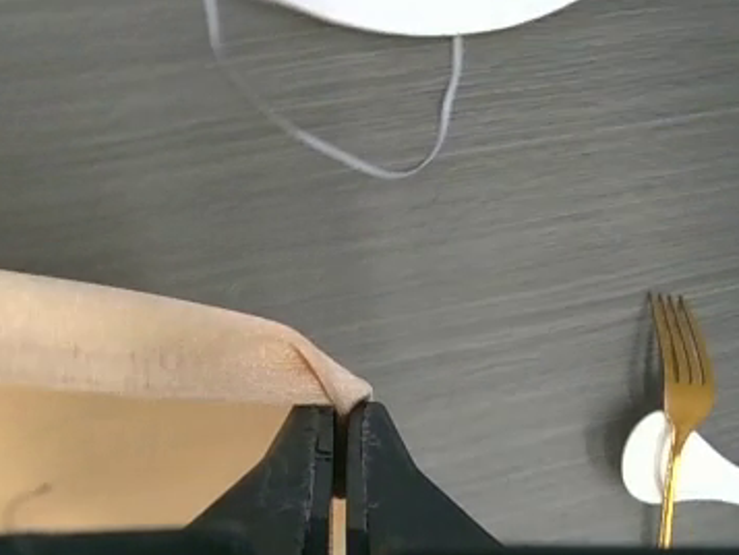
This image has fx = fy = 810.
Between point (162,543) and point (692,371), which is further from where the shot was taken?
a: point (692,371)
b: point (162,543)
a
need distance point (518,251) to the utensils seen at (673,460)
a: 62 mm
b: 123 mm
b
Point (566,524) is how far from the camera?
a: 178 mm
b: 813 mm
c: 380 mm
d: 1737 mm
c
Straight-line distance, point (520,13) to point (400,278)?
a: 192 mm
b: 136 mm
b
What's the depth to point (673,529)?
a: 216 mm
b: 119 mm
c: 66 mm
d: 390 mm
d
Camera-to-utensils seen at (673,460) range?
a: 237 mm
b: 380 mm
b
